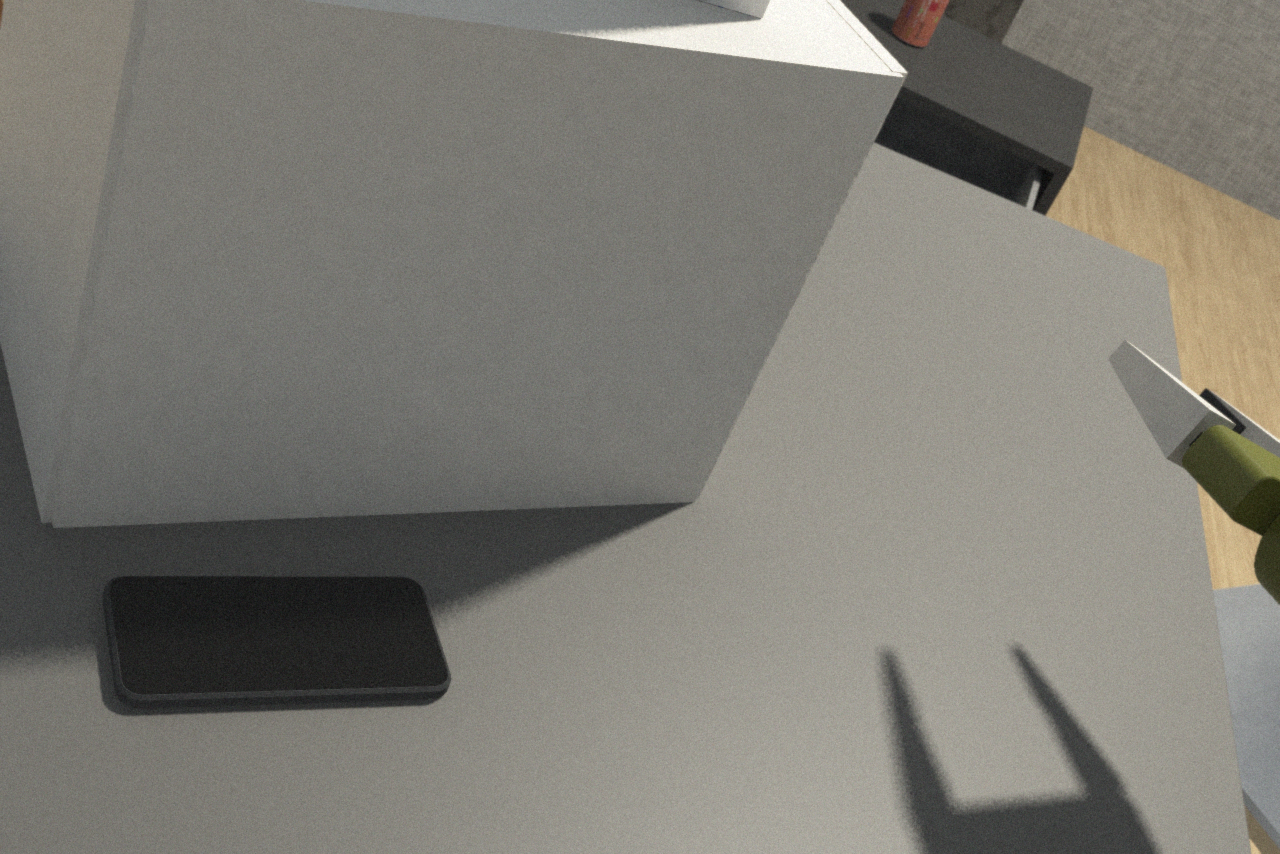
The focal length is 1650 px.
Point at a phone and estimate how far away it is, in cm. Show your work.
Position in the image: (271, 640)
Edges: (108, 643), (437, 632)
Apparent size = sqrt((437 - 108)^2 + (643 - 632)^2) = 329 px
Real size: about 14.4 cm
Depth = focal length * real size / apparent size = 1650 * 14.4 / 329 = 72.2 cm
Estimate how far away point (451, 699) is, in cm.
73.6
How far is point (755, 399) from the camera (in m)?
1.007
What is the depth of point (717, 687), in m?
0.801
